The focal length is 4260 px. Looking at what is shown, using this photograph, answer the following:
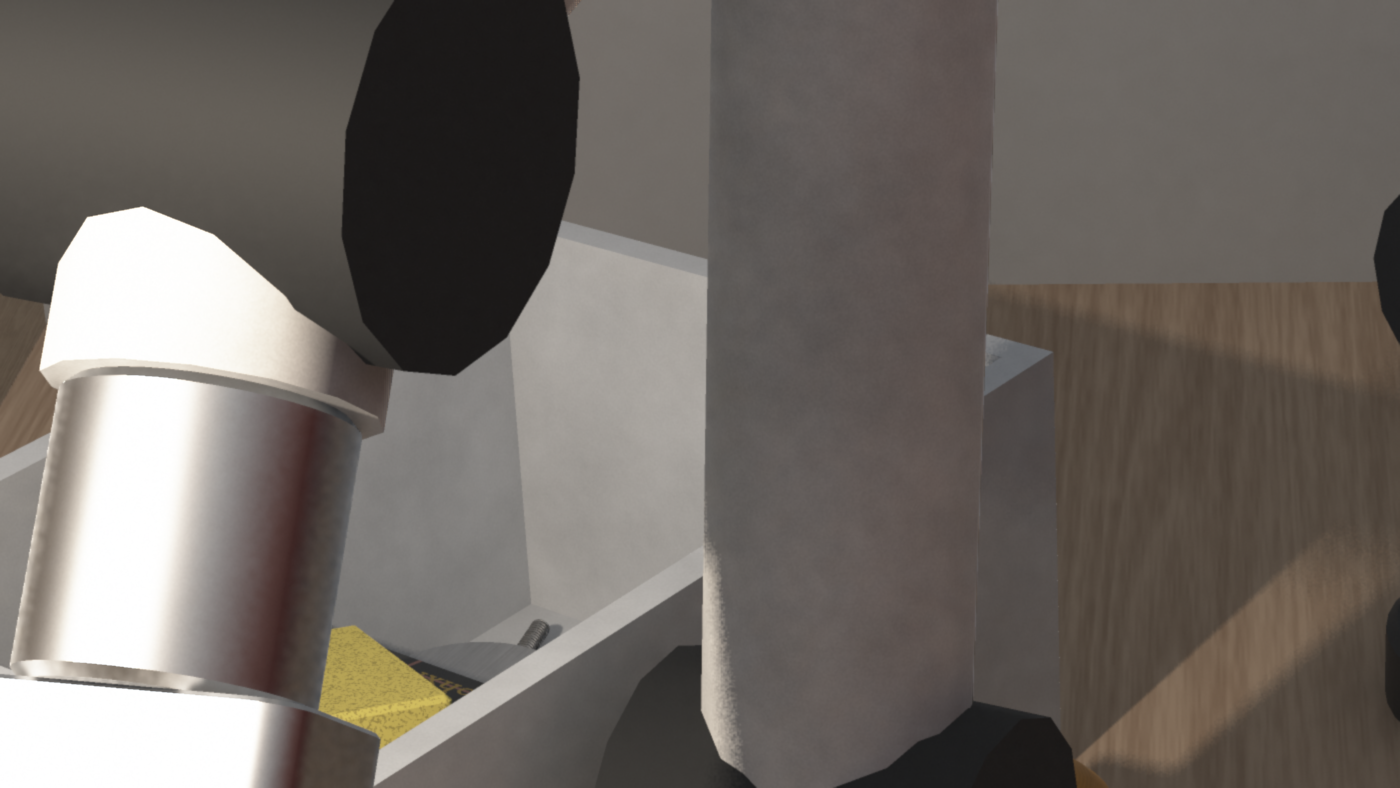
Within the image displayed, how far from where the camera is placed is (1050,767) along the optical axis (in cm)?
129.3

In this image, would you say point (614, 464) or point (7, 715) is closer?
point (7, 715)

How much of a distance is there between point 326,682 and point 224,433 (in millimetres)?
392

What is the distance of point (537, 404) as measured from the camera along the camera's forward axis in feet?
5.462

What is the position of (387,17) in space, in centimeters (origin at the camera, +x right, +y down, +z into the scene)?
(-7.1, -8.5, 96.2)

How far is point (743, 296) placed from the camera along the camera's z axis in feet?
4.004

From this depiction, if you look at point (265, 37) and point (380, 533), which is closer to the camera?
point (265, 37)

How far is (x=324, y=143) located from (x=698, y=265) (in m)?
0.639

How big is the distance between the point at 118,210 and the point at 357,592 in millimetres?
644

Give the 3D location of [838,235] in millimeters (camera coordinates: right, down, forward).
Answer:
(39, -45, 1199)

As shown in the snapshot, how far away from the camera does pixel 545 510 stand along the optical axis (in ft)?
5.528

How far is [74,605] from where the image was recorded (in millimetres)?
973

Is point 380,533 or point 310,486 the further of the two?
point 380,533

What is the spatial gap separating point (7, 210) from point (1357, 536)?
85.2 cm

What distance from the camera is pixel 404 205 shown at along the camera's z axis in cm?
98.2

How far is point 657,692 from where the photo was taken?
1293 mm

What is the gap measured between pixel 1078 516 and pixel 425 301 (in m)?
0.803

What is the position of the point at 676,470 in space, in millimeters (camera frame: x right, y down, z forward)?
(-9, 29, 1630)

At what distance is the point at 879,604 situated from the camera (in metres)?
1.236

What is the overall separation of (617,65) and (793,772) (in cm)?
75.0

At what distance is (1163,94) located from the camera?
193.3 cm
